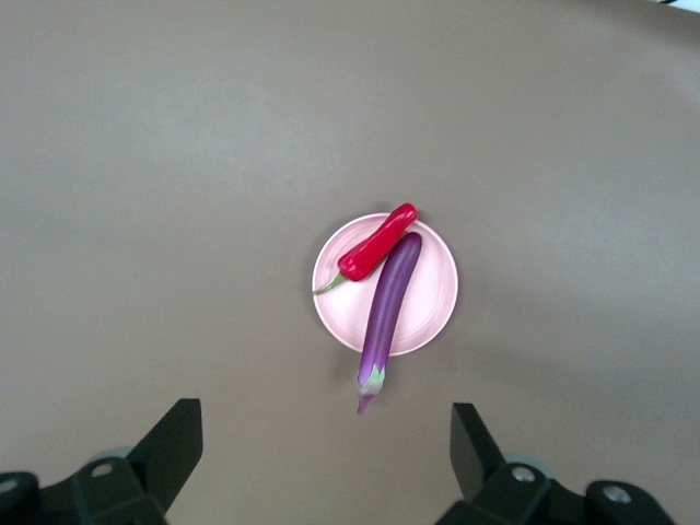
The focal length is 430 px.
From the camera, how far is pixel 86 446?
66.4 centimetres

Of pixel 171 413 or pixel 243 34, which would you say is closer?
pixel 171 413

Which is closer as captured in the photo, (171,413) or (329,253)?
(171,413)

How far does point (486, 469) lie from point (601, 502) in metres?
0.028

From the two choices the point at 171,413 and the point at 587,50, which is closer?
the point at 171,413

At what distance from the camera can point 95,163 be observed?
0.603m

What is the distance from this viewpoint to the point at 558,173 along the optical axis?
57.6 cm

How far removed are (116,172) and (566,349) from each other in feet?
2.278

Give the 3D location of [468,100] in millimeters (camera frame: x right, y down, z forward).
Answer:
(155, -225, 569)

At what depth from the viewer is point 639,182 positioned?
57.3cm

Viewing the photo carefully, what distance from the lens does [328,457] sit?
64.8cm

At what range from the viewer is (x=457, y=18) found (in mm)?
556

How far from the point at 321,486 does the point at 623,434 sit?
1.509 feet

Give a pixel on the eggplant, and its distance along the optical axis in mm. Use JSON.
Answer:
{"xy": [387, 308], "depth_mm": 561}

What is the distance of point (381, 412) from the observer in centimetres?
63.4

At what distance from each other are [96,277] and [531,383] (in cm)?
66.0

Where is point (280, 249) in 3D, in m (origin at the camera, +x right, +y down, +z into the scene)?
(-0.104, -0.025, 0.609)

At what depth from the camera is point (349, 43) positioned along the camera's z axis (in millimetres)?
566
